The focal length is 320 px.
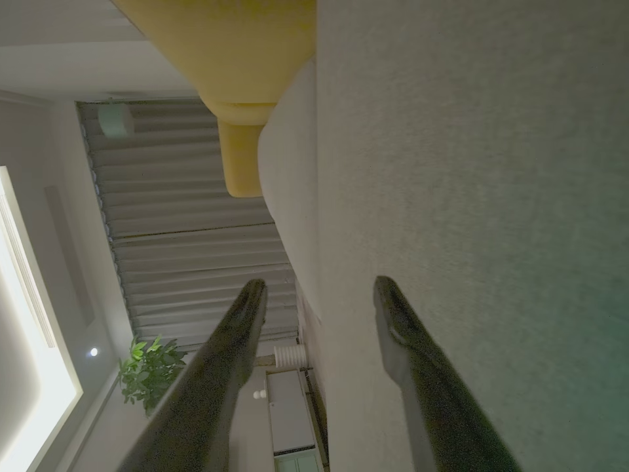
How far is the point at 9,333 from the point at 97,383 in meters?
1.297

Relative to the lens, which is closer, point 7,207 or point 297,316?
point 7,207

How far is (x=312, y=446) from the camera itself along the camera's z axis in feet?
7.492

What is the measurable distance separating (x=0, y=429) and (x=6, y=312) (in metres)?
0.850

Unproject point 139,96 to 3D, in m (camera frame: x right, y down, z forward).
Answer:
(-1.605, -1.278, 3.038)

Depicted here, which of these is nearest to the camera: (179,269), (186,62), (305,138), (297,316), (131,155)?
(305,138)

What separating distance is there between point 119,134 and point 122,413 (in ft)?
8.925

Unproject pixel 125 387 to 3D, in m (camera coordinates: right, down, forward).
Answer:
(-1.866, 1.487, 3.046)

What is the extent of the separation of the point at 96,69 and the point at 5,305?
1910 millimetres

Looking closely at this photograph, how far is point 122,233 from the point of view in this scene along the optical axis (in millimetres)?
3536

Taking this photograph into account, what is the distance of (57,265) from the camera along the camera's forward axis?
3032mm

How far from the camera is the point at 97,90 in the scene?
2669mm

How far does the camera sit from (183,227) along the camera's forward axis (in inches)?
143.20

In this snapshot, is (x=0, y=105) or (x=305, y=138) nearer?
(x=305, y=138)

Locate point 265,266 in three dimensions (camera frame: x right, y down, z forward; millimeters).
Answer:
(-603, 375, 3919)

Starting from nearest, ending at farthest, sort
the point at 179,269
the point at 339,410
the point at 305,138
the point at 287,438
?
the point at 339,410, the point at 305,138, the point at 287,438, the point at 179,269

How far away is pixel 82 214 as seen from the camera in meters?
3.359

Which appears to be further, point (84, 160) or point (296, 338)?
point (296, 338)

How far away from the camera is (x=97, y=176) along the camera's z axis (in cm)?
336.0

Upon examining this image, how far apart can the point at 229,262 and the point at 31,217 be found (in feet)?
6.094

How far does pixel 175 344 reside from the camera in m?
3.264

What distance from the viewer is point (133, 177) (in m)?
3.421

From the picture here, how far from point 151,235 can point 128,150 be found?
2.941ft
